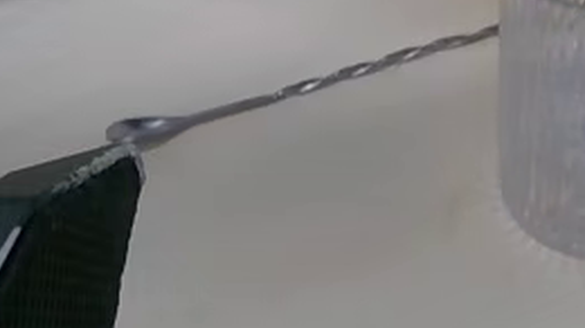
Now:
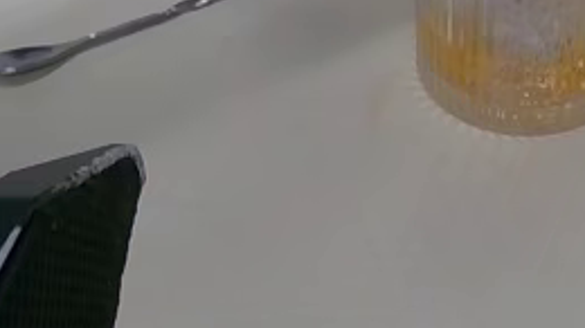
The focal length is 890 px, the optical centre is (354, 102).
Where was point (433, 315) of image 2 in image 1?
out of view
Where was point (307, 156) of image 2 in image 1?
[381, 254]
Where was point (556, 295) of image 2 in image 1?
out of view
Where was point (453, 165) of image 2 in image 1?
[519, 280]
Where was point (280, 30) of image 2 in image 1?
[375, 123]
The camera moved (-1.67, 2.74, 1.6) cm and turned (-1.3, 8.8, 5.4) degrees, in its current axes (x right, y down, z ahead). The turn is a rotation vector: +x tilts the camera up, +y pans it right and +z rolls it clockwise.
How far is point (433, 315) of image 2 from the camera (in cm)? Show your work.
In image 1: out of view, so can't triangulate
Depth ≈ 22.7 cm
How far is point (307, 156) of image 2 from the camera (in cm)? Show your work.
In image 1: (381, 254)
Lens distortion: small
With the camera's turn undone = (381, 254) rotated by (1.3, -8.8, -5.4) degrees = (257, 237)
Shift in y = 237 − 156 = 81 px
Pixels from centre = 237 − 102 = 135 px
Depth = (focal length × move down − pixels from centre × move ahead) / shift = (890 × 2.74 − 135 × 1.6) / 81 = (2438.6 − 216) / 81 = 2222.6 / 81 = 27.4 cm
